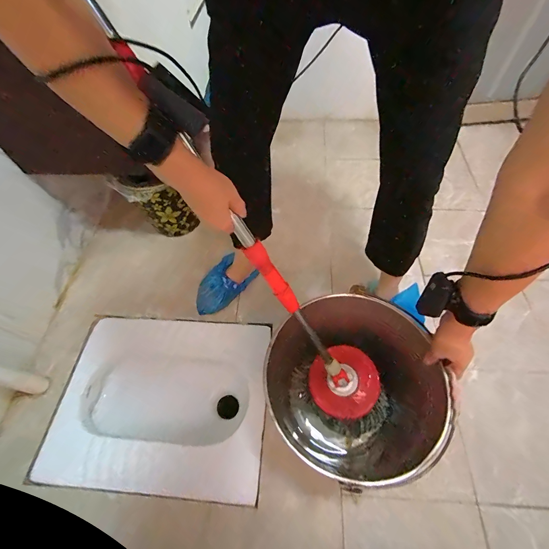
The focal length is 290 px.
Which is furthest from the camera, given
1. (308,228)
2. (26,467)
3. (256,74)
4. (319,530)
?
(308,228)

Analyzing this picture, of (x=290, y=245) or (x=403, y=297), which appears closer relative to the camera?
(x=403, y=297)

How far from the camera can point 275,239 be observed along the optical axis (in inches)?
43.15

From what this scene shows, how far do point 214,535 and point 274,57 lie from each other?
0.936m

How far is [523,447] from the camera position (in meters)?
0.667

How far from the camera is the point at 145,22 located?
706 mm

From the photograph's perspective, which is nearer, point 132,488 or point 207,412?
point 132,488

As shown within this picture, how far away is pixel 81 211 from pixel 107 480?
826 mm

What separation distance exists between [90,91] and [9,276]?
0.803 m

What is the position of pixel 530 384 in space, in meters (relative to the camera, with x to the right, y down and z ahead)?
(0.675, 0.291, 0.768)

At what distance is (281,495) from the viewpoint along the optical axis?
66.2 centimetres

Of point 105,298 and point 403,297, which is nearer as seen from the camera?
point 403,297

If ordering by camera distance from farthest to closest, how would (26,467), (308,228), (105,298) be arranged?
(308,228), (105,298), (26,467)

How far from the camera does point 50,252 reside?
93.0 centimetres

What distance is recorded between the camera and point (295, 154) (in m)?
1.236

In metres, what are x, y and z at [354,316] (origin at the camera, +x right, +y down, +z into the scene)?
(0.197, 0.102, 0.713)

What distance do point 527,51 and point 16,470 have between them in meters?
1.979

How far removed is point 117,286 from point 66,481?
0.541 metres

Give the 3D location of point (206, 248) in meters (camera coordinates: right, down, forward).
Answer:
(-0.239, -0.090, 1.020)

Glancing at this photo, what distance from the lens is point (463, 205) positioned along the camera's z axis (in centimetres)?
104.0

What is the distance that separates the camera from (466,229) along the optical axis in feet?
3.274

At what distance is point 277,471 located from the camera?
2.256 ft

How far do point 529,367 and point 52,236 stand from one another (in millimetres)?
1470
